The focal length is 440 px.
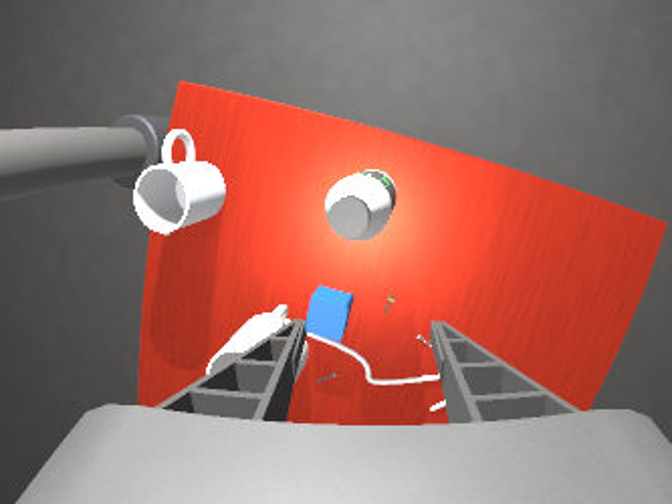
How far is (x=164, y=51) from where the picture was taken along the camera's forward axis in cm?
109.7

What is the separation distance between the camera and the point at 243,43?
1.05 meters

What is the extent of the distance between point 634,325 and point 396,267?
960mm

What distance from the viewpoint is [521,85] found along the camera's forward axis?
949 mm

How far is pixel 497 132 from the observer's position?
38.89 inches

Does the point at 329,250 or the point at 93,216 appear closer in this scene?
the point at 329,250

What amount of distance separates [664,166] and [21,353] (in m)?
2.36

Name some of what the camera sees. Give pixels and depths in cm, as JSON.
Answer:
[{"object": "bottle", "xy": [356, 210], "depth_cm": 31.8}, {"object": "block", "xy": [329, 313], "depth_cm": 46.3}, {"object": "mug", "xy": [168, 194], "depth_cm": 48.9}]

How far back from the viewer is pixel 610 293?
1.444 ft

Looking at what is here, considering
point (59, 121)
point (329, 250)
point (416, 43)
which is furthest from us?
point (59, 121)

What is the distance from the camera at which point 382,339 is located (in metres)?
0.50

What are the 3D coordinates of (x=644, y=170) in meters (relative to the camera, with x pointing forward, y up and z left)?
(0.929, 0.203, -0.795)

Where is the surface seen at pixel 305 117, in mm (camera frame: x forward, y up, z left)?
(461, 144, 34)

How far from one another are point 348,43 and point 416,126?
0.888 ft

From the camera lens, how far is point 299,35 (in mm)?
1021

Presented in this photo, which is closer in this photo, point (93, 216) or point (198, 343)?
point (198, 343)

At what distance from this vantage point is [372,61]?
1.00 meters

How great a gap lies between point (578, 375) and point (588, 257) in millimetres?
153
